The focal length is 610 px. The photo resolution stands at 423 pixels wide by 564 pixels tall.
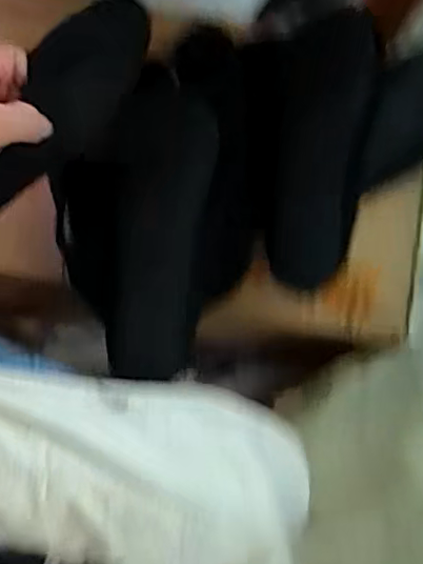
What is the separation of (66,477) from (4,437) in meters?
0.05

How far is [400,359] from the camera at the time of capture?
887 mm

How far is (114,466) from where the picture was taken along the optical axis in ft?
1.28

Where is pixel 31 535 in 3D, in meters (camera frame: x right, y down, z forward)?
(-0.123, 0.172, 0.392)

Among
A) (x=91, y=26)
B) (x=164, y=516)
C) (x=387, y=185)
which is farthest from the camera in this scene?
(x=387, y=185)

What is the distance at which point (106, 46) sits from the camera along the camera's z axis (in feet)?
1.41

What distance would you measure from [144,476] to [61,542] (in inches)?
2.98

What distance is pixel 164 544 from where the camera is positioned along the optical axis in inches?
15.39

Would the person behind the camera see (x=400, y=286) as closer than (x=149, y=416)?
No

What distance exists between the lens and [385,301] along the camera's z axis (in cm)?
63.4

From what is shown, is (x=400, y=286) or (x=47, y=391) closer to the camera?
(x=47, y=391)

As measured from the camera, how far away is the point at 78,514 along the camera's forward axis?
0.39 m

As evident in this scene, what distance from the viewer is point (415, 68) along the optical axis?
671mm

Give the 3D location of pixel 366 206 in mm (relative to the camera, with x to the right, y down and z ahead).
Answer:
(154, -74, 634)

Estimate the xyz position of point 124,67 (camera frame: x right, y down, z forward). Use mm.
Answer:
(-62, -149, 433)

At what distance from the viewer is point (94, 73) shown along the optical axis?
42.7 cm

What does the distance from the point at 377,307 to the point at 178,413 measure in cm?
29.4

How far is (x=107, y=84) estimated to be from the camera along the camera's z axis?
0.43 m

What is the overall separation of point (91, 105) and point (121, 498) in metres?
0.27

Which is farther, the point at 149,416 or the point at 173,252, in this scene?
the point at 173,252

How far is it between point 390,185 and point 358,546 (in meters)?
0.49

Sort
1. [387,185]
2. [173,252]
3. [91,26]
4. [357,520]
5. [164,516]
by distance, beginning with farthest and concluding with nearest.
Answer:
[357,520] > [387,185] > [173,252] > [91,26] > [164,516]

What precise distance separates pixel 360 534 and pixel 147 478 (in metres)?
0.54
